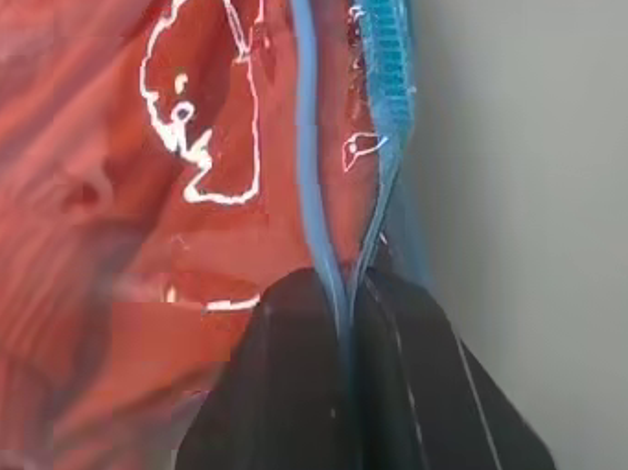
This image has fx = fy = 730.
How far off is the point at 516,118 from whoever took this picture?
roughly 15.2 centimetres
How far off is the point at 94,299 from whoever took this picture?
roughly 11.8 centimetres
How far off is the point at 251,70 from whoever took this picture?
roughly 12.0 centimetres
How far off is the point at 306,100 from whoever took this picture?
roughly 10.7 centimetres
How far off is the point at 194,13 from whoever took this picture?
roughly 12.6 centimetres
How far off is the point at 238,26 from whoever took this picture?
roughly 12.3 centimetres
